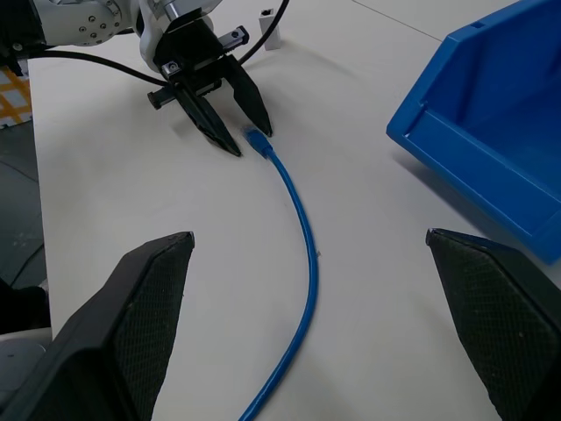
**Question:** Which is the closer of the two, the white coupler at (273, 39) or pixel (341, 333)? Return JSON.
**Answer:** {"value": "pixel (341, 333)"}

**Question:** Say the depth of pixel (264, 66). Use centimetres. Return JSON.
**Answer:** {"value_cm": 36.0}

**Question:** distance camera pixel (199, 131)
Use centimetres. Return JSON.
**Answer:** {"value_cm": 30.9}

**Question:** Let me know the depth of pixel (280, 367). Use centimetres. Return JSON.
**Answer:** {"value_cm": 17.4}

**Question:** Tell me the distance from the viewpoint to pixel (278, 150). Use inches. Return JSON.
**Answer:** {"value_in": 11.0}

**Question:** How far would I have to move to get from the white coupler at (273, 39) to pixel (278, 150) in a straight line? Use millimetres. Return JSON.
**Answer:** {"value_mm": 162}

